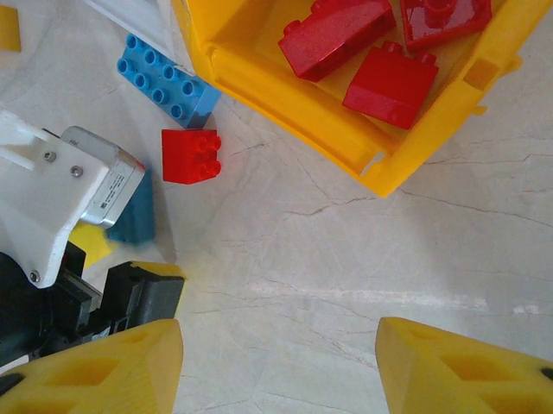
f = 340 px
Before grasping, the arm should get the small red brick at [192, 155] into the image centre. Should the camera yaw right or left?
left
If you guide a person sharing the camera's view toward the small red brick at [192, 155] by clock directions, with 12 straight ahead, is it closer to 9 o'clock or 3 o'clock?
9 o'clock
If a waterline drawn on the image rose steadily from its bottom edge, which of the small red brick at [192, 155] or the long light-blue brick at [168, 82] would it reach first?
the small red brick
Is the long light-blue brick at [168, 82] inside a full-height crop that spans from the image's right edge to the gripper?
no
